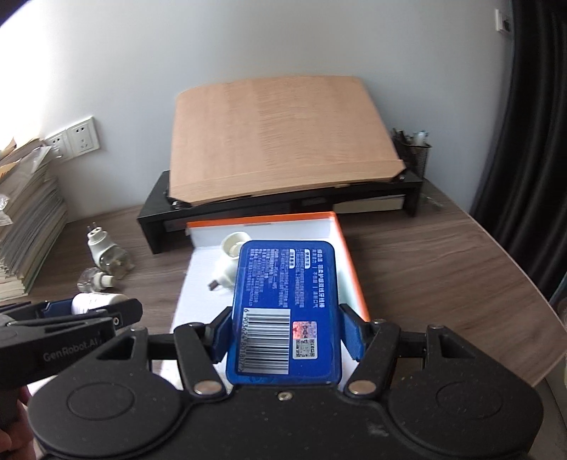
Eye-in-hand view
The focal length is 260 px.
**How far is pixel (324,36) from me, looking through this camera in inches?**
around 16.5 in

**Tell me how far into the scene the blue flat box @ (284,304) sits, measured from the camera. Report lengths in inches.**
around 5.0 in

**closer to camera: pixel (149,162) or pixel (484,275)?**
pixel (484,275)

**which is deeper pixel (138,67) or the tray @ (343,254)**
pixel (138,67)

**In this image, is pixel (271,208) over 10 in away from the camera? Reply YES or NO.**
YES

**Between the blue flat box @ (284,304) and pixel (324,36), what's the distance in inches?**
around 22.2 in

